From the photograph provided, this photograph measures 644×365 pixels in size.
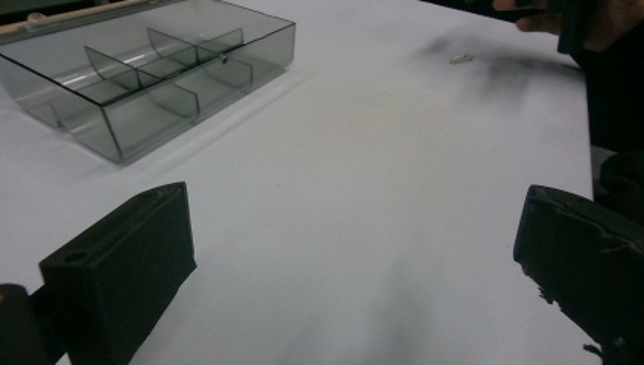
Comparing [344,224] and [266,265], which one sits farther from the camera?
[344,224]

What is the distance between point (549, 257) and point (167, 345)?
13.5cm

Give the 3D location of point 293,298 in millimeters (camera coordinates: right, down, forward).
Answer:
(-12, 53, 150)

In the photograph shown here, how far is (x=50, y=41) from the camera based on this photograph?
9.53 inches

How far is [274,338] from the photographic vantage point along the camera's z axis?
0.136 m

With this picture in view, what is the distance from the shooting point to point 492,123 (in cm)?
28.5

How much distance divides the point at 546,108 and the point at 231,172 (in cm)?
30.3

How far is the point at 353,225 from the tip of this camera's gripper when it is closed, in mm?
75

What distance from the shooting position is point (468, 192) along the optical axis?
21.5 cm

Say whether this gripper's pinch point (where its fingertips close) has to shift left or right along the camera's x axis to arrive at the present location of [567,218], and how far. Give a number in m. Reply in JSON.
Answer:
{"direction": "right", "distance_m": 0.042}

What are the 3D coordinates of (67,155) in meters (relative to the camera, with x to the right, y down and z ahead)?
(-0.158, -0.016, 0.203)

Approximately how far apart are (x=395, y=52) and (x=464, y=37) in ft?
0.454

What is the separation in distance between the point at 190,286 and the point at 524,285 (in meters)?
0.165

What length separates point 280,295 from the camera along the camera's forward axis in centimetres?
15.0

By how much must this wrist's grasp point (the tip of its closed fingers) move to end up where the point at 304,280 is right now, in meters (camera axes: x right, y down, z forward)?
(-0.018, 0.040, 0.044)

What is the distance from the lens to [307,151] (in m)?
0.230

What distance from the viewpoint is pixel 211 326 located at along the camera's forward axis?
13.7 cm

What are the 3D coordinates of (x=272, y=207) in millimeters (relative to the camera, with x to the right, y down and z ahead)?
(-27, 15, 189)

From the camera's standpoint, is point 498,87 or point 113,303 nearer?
point 113,303

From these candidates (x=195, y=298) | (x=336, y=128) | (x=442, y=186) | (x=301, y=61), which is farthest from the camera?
(x=301, y=61)

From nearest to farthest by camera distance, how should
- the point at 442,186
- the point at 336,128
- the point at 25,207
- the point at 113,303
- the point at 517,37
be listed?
the point at 113,303 → the point at 25,207 → the point at 442,186 → the point at 336,128 → the point at 517,37

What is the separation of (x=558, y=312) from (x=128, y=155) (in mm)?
250

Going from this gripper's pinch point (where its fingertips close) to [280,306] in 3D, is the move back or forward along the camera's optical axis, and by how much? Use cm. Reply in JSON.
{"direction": "forward", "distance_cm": 3.4}

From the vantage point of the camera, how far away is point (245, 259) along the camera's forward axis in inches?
6.39

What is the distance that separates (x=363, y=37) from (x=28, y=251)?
1.262 ft

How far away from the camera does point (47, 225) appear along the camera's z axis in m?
0.165
